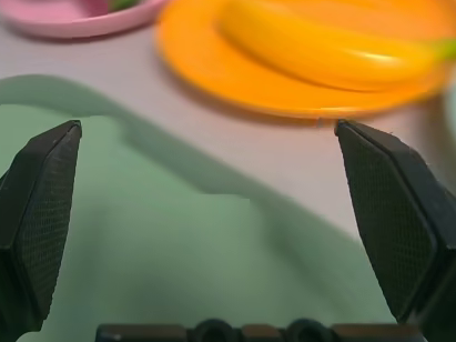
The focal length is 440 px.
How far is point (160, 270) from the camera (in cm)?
18.8
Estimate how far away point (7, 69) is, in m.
0.331
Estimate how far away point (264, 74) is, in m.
0.279
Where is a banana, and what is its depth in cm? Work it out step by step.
Location: (313, 51)
Edge pixels: (218, 28), (435, 70)
Size in the image = sqrt((435 - 218)^2 + (70 - 28)^2) = 221 px
Real size: about 14.2 cm
Distance from the camera = focal length * real size / size in the image = 440 * 14.2 / 221 = 28.3 cm
